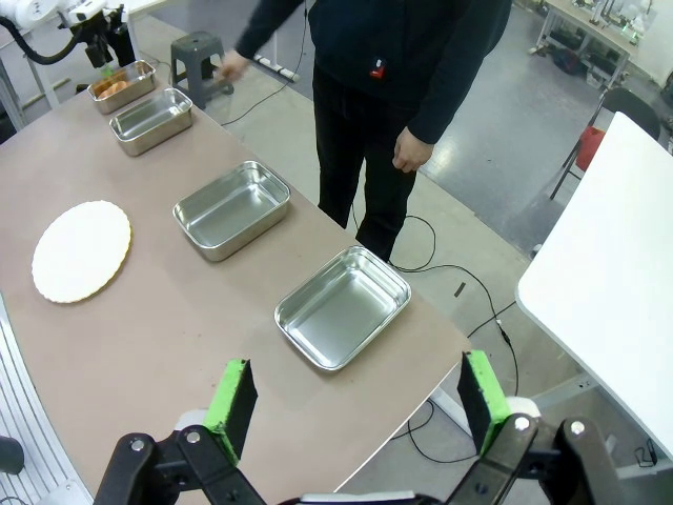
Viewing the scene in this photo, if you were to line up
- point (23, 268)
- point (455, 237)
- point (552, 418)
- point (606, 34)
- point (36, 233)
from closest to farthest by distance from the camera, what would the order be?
point (23, 268) → point (36, 233) → point (552, 418) → point (455, 237) → point (606, 34)

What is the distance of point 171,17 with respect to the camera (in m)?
3.140

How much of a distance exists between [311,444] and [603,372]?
1.793 feet

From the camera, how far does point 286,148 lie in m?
2.092

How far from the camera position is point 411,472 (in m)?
1.238

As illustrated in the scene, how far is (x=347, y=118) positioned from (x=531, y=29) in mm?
4213

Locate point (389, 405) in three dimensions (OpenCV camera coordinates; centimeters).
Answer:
(7.5, 20.8, 51.4)

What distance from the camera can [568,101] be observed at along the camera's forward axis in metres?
2.743

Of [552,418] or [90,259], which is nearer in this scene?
[90,259]

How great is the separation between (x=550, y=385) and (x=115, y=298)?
162.8cm

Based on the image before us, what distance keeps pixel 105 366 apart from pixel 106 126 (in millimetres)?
625

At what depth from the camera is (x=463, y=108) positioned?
2.442m

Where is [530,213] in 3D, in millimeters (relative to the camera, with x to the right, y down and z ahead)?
(1091, -265, 1951)

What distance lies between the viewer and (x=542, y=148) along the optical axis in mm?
2296

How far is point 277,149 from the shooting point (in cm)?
208.0

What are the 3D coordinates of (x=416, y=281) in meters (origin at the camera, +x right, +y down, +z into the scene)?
(0.353, 0.095, 1.662)

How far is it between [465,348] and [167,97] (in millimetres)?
851

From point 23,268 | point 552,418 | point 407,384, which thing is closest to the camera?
point 407,384

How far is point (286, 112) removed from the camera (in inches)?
89.68

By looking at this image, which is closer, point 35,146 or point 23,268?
point 23,268

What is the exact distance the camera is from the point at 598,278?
68.8 centimetres

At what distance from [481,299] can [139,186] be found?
145.0 centimetres

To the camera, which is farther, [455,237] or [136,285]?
[455,237]
